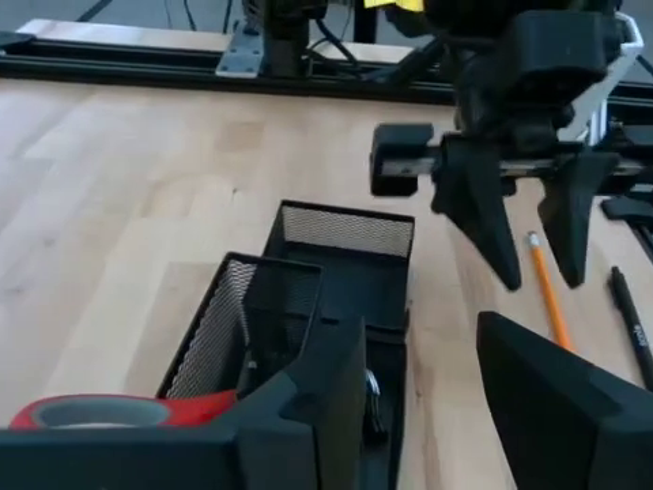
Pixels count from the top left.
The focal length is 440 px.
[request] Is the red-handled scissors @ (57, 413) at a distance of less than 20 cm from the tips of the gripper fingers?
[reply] yes
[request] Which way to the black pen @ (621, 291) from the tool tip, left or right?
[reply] right
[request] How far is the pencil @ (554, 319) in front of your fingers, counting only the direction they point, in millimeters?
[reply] approximately 203 mm
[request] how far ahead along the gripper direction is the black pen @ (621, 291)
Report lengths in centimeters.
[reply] approximately 22.9 cm
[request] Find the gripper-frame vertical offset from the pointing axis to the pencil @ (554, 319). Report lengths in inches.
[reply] down: 4.4 in
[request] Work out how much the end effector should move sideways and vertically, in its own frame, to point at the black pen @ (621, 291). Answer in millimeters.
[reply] right: 188 mm, down: 100 mm
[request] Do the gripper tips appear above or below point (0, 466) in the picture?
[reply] above
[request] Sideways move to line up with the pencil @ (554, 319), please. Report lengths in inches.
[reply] right: 4.9 in
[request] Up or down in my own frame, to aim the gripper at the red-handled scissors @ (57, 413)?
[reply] down
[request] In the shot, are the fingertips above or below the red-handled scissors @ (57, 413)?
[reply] above
